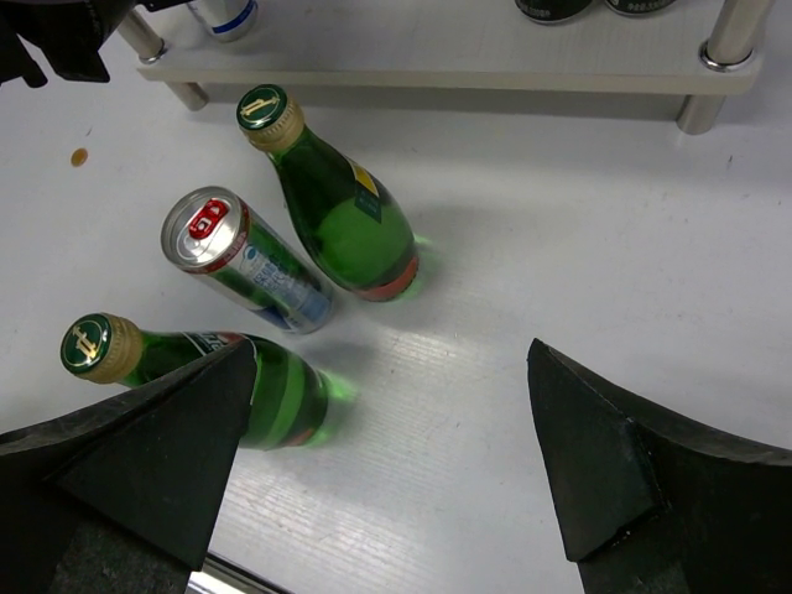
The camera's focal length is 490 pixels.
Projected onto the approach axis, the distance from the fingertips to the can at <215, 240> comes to one hundred eight millimetres.
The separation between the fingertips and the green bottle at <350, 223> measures one hundred thirty-seven millimetres.
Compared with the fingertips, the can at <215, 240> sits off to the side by ninety-nine millimetres to the left.
